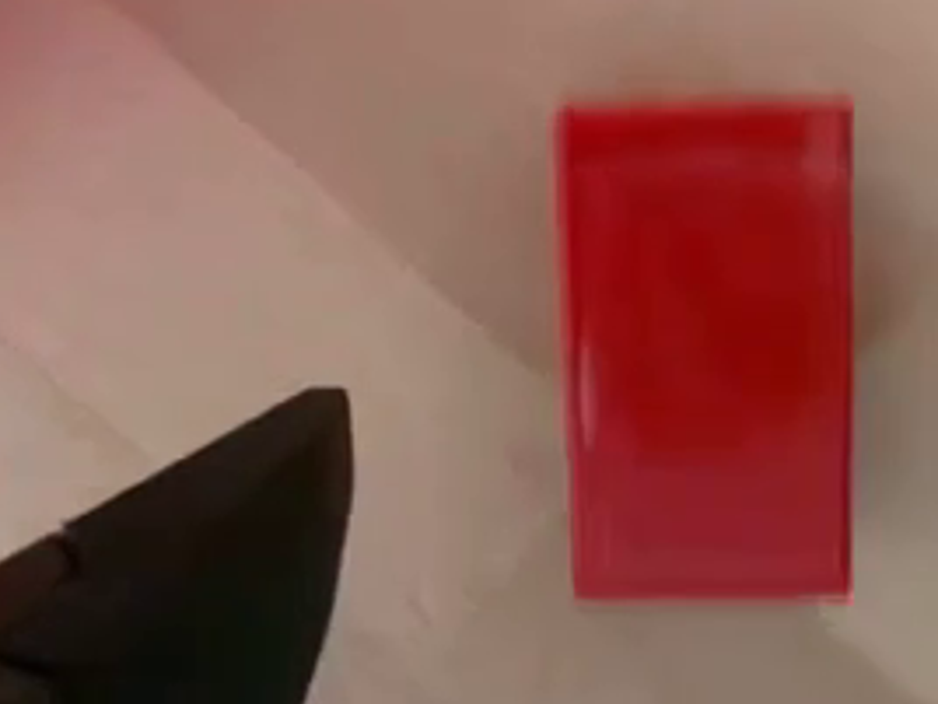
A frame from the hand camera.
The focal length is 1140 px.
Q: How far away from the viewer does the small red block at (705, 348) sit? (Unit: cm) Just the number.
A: 13.5
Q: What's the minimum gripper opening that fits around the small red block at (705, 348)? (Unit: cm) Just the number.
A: 3.4
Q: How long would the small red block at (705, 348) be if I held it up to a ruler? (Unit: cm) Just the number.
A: 6.0
